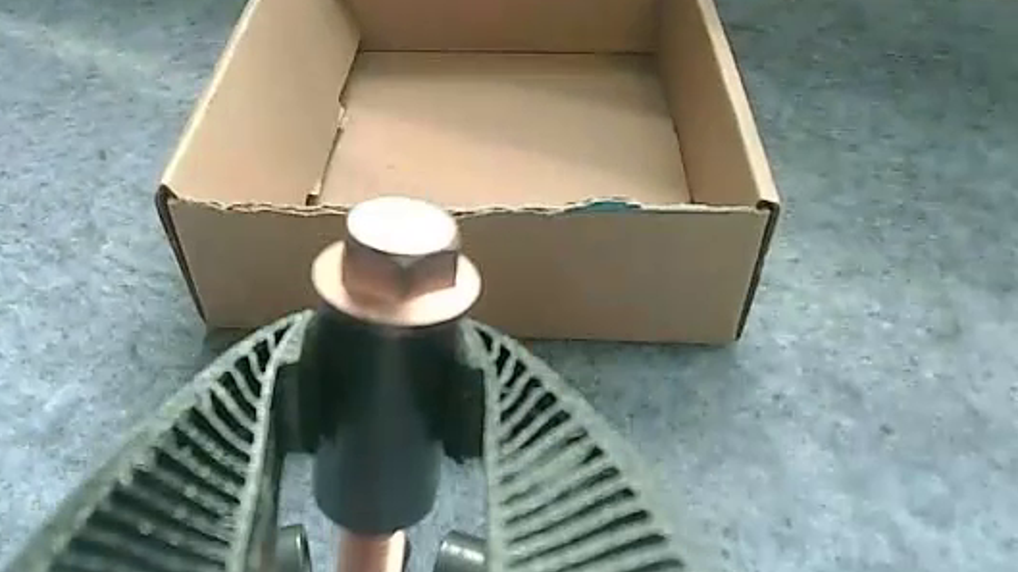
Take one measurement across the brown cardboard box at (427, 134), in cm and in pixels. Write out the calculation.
Physical size ≈ 15.5 cm
Edges: (187, 127), (762, 145)
Apparent size = √((762 - 187)² + (145 - 127)²) = 575 px
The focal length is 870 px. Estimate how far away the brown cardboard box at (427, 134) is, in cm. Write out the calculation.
Depth = focal length × physical size / apparent size = 870 × 15.5 / 575 = 23.5 cm
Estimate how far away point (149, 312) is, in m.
0.260
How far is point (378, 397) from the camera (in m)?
0.108
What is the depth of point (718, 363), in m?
0.237
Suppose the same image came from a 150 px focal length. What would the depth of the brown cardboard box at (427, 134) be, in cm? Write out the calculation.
Depth = focal length × physical size / apparent size = 150 × 15.5 / 575 = 4.0 cm
